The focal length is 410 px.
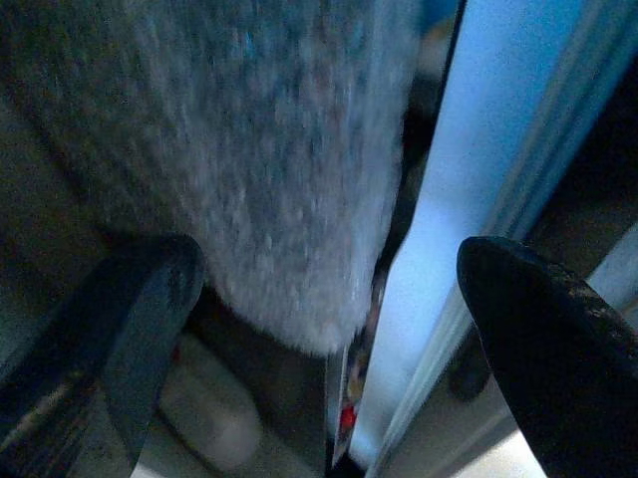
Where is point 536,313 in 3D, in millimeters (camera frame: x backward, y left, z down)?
(-73, -39, 14)

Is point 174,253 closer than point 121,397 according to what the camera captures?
No

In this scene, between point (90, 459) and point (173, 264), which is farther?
point (173, 264)

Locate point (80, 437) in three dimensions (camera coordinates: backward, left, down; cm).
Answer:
(-5.5, 3.2, 2.8)

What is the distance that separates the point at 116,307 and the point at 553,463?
3.01 inches

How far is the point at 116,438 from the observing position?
0.06 m

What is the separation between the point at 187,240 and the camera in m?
0.10

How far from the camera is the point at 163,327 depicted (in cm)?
8.1

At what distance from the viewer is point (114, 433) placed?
0.204 feet

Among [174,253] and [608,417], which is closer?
[608,417]

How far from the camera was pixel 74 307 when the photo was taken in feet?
0.21

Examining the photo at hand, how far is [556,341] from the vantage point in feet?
0.22

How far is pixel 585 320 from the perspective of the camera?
6.2 cm

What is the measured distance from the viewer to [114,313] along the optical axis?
6.2 cm

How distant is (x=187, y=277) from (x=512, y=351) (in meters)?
0.07

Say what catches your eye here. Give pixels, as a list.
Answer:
- white container [208, 407]

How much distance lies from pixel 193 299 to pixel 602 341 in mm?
83
